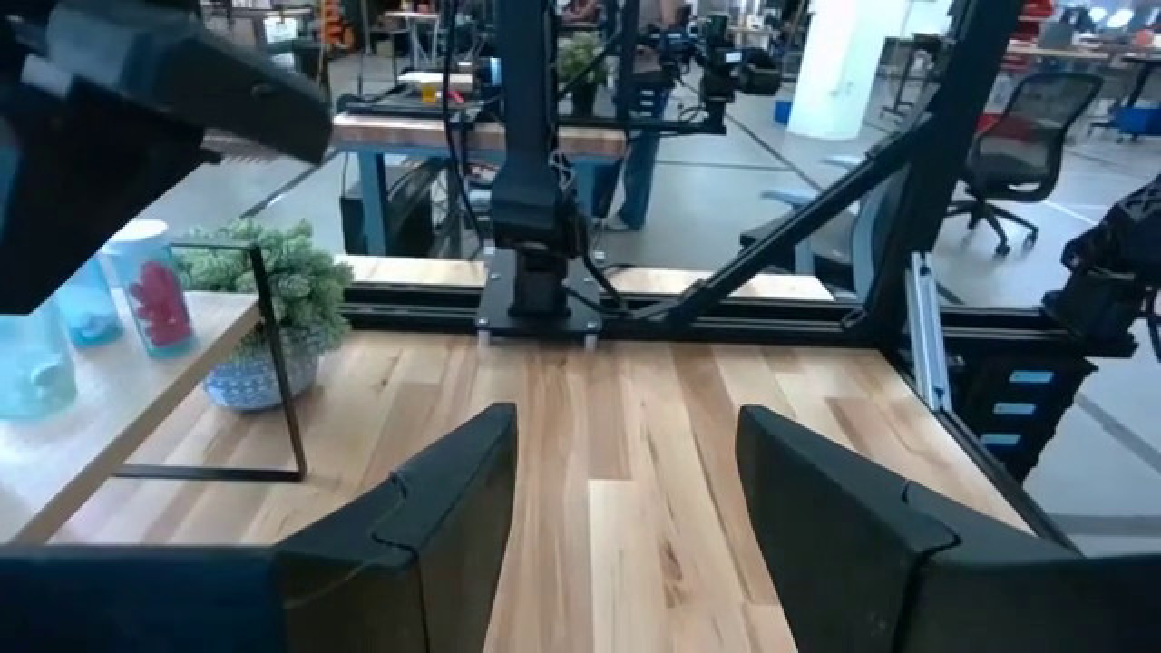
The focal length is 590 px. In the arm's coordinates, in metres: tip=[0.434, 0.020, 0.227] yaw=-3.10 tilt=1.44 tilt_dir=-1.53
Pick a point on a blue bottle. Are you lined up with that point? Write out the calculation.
Blue bottle: pixel (39, 378)
Going straight down, the gripper lands: below the picture
Error right in the picture ≈ -0.223 m
Error up in the picture ≈ 0.104 m
Picture right, in the arm's axes = (cos(yaw), sin(yaw)) = (cos(-3.10), sin(-3.10)) = (-0.999, -0.042)
Picture up, in the arm's axes = (-sin(yaw), cos(yaw)) = (0.042, -0.999)
Move = error right * picture right + error up * picture up = -0.223 * (-0.999, -0.042) + 0.104 * (0.042, -0.999) = (0.227, -0.095) m
Goal = tip + move = (0.434, 0.020) + (0.227, -0.095) = (0.661, -0.075) m
Distance to move = sqrt(0.227^2 + (-0.095)^2) = 0.246 m
Lined up (within 0.02 m)? 0.246 >= 0.02, so no
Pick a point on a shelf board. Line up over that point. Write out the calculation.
Shelf board: pixel (66, 450)
Going straight down, the gripper lands: below the picture
Error right in the picture ≈ -0.211 m
Error up in the picture ≈ 0.091 m
Picture right, in the arm's axes = (cos(yaw), sin(yaw)) = (cos(-3.10), sin(-3.10)) = (-0.999, -0.042)
Picture up, in the arm's axes = (-sin(yaw), cos(yaw)) = (0.042, -0.999)
Move = error right * picture right + error up * picture up = -0.211 * (-0.999, -0.042) + 0.091 * (0.042, -0.999) = (0.215, -0.082) m
Goal = tip + move = (0.434, 0.020) + (0.215, -0.082) = (0.649, -0.062) m
Distance to move = sqrt(0.215^2 + (-0.082)^2) = 0.230 m
Lined up before moving (within 0.02 m)? 0.230 >= 0.02, so no
